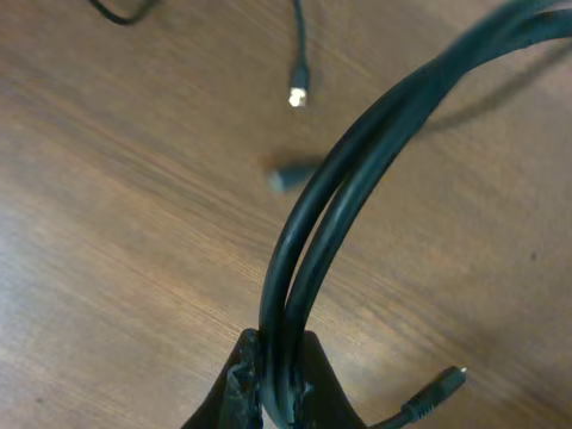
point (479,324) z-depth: 35.2 cm
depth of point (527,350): 35.6 cm
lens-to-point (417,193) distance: 34.9 cm
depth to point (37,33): 31.7 cm
